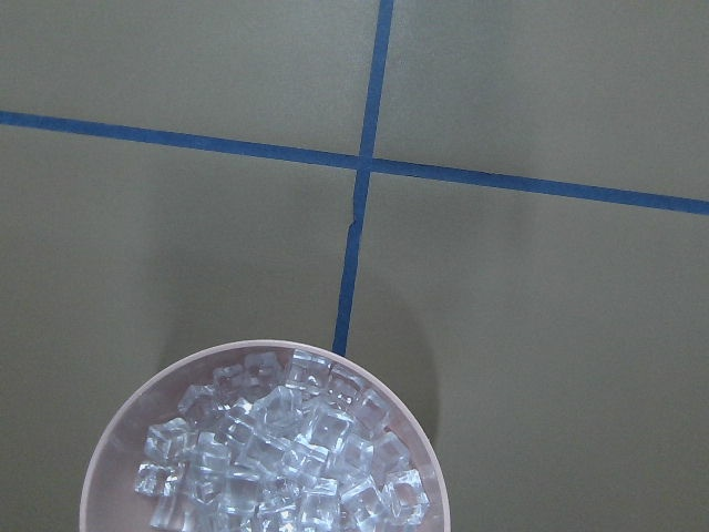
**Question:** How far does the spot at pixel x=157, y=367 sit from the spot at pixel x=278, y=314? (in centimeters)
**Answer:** I get 9.7 cm.

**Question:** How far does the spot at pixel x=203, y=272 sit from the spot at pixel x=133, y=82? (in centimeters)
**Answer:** I get 15.1 cm.

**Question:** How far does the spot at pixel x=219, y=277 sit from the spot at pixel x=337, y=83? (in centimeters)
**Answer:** I get 16.7 cm.

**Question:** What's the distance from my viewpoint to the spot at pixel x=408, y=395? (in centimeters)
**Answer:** Roughly 37.3 cm from the viewpoint.

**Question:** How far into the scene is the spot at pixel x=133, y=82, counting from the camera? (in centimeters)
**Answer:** Its depth is about 38.1 cm.

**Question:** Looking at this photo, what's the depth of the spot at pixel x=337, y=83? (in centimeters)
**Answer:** Around 37.9 cm.

